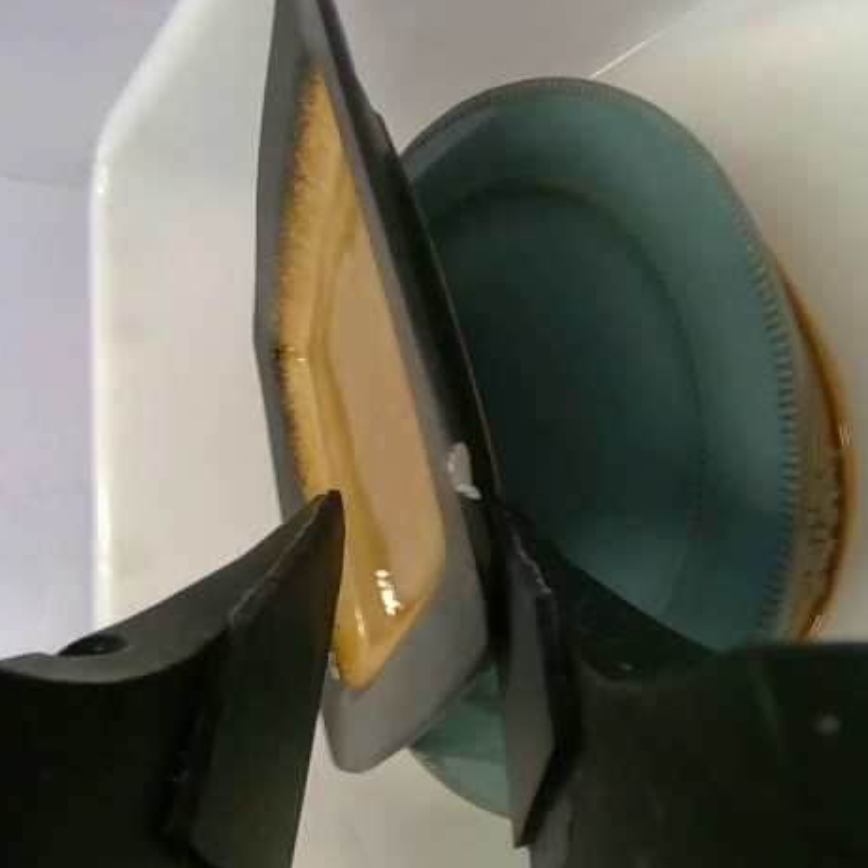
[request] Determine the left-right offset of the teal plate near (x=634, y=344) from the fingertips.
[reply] 5.2 cm right
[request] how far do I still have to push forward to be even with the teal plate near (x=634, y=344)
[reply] 4.9 cm
